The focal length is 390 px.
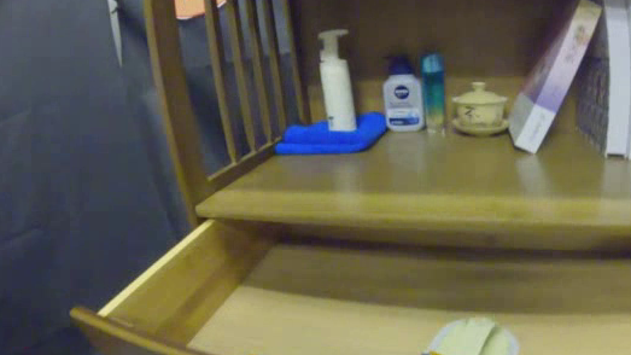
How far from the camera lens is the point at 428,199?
356 millimetres

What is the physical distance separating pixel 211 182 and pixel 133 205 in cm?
87.1

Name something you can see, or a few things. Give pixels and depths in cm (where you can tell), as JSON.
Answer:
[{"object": "clear wrapper", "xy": [475, 345]}, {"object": "white pump bottle", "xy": [334, 85], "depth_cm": 59.1}, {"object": "lidded cup", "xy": [478, 110], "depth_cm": 52.4}, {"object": "blue cloth", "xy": [328, 138], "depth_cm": 56.2}]

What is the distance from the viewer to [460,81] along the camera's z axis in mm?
589

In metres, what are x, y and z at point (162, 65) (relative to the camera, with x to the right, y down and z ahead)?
(-0.160, -0.134, 0.365)

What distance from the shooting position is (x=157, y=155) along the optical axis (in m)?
1.218

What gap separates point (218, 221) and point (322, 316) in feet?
0.539

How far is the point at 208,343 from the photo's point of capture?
1.140 feet

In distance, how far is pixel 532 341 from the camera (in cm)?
27.6

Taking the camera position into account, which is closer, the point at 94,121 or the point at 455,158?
the point at 455,158

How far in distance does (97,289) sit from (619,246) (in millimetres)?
1342

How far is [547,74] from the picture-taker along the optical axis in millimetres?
411

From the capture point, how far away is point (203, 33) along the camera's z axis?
1.039 metres

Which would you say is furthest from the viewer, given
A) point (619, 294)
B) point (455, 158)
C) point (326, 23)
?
point (326, 23)

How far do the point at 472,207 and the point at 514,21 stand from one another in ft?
1.333

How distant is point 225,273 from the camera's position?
42.1 centimetres

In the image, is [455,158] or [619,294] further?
[455,158]

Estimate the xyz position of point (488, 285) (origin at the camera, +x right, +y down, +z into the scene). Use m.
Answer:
(0.181, 0.129, 0.366)
